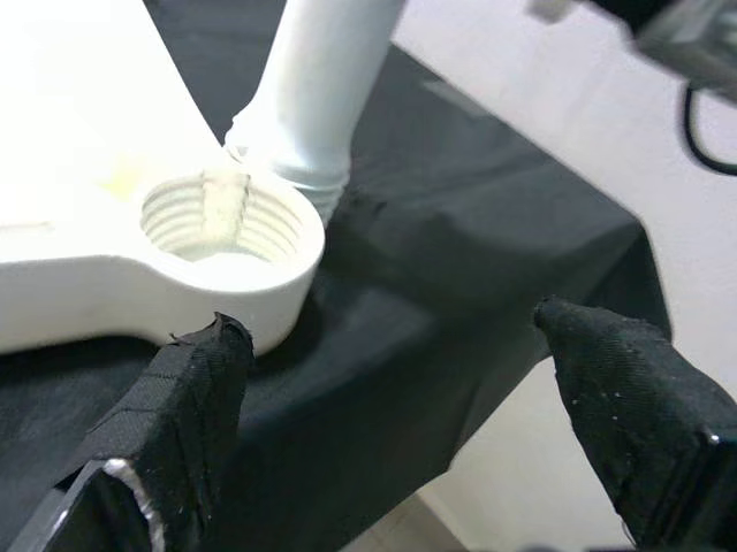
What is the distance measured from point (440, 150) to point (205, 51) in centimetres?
20.2

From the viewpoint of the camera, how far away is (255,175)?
20.4 cm

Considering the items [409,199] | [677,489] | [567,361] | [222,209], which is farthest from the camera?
[409,199]

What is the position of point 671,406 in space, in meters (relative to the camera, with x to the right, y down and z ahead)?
(0.042, 0.018, 0.066)

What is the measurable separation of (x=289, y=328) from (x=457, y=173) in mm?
236

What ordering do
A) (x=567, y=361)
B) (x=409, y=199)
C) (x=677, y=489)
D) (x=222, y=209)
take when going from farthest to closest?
(x=409, y=199)
(x=222, y=209)
(x=567, y=361)
(x=677, y=489)

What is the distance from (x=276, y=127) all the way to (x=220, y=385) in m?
0.178

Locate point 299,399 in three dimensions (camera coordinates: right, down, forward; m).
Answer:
(-0.030, 0.050, 0.194)

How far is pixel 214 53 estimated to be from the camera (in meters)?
0.357

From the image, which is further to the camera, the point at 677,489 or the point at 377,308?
the point at 377,308

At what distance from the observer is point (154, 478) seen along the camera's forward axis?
0.210 feet

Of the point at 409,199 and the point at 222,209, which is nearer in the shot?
the point at 222,209

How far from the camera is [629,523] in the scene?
0.244ft

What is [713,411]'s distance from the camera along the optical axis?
0.063 metres

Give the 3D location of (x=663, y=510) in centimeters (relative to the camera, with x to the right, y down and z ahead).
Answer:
(4.3, 3.4, 6.9)

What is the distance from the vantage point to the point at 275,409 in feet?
0.611

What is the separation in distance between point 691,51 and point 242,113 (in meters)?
0.205

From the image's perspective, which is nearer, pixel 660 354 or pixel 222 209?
pixel 660 354

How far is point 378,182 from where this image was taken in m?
0.338

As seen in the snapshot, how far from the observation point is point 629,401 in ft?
0.243

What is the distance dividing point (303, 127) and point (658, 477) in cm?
20.8

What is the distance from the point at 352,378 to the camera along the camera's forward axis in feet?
0.700

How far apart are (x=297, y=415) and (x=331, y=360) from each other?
30 millimetres
